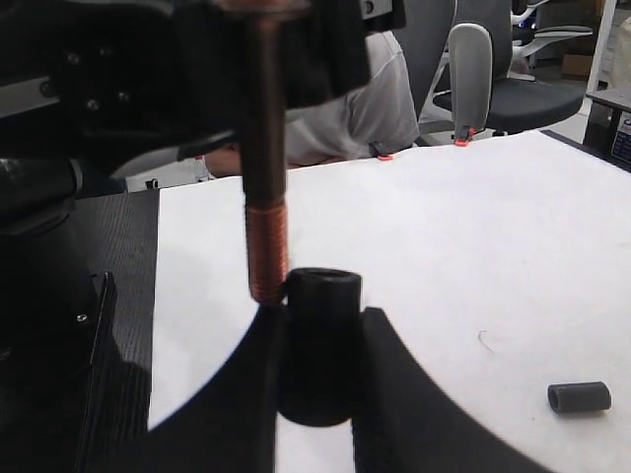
does the spot at 400,109 sit further than 0.56 m away from the lens

Yep

distance camera the spot at 445,302

0.422 m

Can you tell how far the spot at 20,358 is from the camera?

0.379 m

Which is further off, the spot at 467,396 or the spot at 562,202?

The spot at 562,202

which one closer to camera, the spot at 212,115 or the spot at 169,268?

The spot at 212,115

Calculate the distance from the spot at 212,115 to the spot at 169,268.

0.444 m

